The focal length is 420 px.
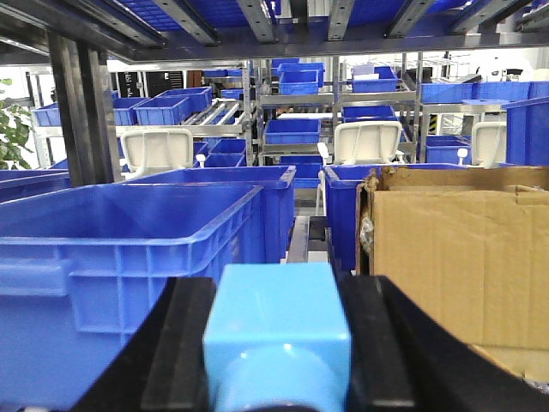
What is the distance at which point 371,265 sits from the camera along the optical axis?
17.86 inches

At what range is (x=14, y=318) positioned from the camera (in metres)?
0.39

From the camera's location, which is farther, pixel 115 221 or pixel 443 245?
pixel 115 221

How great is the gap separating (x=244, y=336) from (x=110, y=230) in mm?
767

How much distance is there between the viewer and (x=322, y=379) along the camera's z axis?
0.279 feet

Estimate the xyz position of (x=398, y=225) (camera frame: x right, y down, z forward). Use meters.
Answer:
(0.126, 0.034, 0.434)

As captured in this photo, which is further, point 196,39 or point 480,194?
point 196,39

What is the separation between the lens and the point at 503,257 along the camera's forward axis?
1.378ft

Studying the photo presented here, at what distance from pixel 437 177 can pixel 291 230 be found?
0.35 metres

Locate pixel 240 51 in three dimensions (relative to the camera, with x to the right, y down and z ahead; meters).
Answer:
(-0.078, -0.326, 0.985)

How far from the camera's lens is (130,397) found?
0.243 ft

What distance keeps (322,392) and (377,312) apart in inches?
0.97

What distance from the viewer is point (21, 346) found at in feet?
1.28

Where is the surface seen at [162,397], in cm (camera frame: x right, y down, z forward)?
(-1.9, 3.6, 7.4)

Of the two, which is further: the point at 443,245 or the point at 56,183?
the point at 56,183

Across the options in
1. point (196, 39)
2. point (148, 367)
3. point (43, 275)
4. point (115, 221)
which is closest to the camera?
point (148, 367)

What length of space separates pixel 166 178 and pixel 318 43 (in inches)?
19.38

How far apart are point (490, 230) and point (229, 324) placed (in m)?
0.39

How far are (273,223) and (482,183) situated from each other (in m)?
0.35

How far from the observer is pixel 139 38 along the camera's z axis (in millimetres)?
948

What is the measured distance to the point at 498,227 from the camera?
0.41 m

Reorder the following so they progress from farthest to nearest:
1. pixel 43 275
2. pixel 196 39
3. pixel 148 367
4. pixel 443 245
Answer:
pixel 196 39
pixel 443 245
pixel 43 275
pixel 148 367

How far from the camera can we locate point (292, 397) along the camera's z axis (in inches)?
3.04
